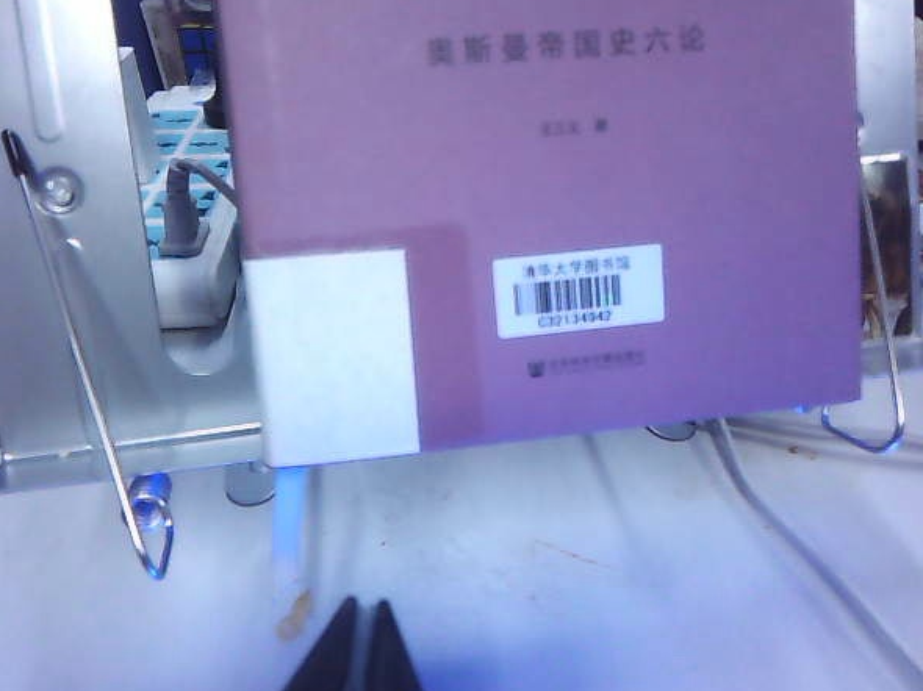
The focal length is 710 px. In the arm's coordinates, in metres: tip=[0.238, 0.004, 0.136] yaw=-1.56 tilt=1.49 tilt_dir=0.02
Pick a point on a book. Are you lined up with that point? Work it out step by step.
Book: pixel (548, 185)
Going straight down, the gripper lands: below the picture
Offset right in the picture ≈ 0.033 m
Offset up in the picture ≈ 0.084 m
Picture right, in the arm's axes = (cos(yaw), sin(yaw)) = (cos(-1.56), sin(-1.56)) = (0.011, -1.000)
Picture up, in the arm's axes = (-sin(yaw), cos(yaw)) = (1.000, 0.011)
Move = offset right · picture right + offset up · picture up = 0.033 · (0.011, -1.000) + 0.084 · (1.000, 0.011) = (0.084, -0.032) m
Target = tip + move = (0.238, 0.004) + (0.084, -0.032) = (0.322, -0.028) m
Length of the move = √(0.084² + (-0.032)²) = 0.090 m
Lined up (within 0.02 m)? 0.090 ≥ 0.02, so no
